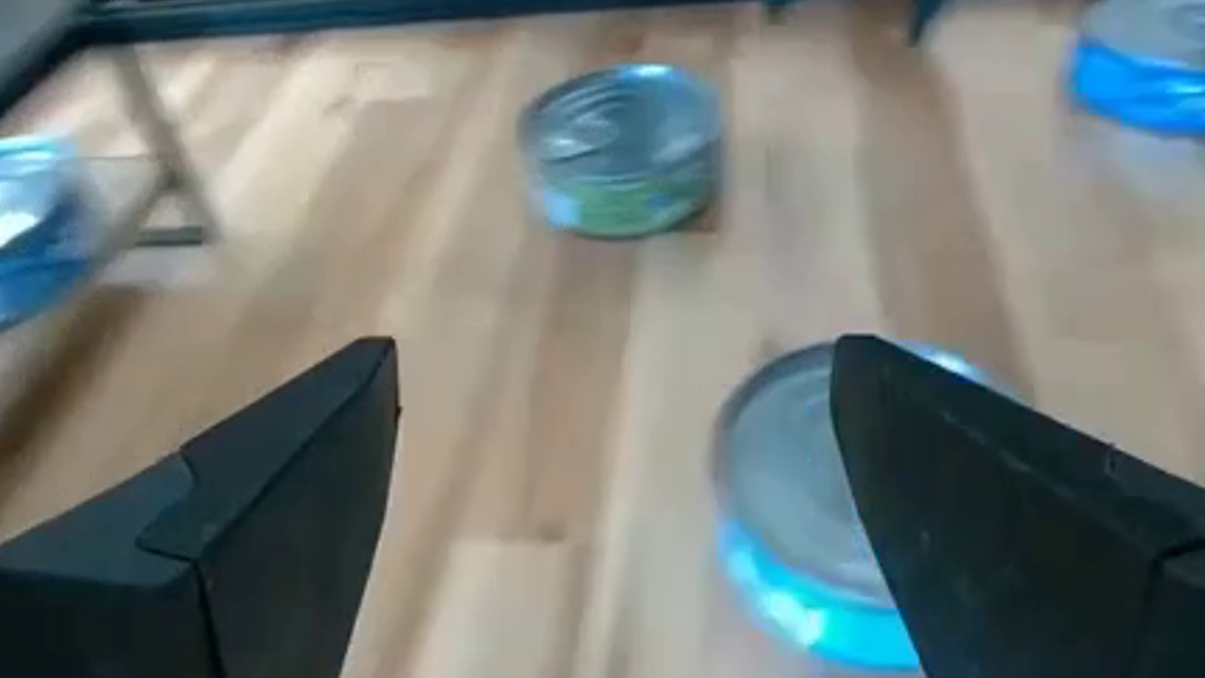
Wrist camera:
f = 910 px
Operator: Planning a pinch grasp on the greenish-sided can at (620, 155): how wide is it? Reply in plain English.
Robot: The greenish-sided can at (620, 155) measures 8 centimeters across.
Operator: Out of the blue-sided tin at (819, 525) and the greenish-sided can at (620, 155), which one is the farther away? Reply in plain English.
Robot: Of the blue-sided tin at (819, 525) and the greenish-sided can at (620, 155), the camera is farther from the greenish-sided can.
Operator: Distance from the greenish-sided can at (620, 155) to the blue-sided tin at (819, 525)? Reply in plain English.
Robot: The actual distance between the blue-sided tin at (819, 525) and the greenish-sided can at (620, 155) is close to 18 centimeters.
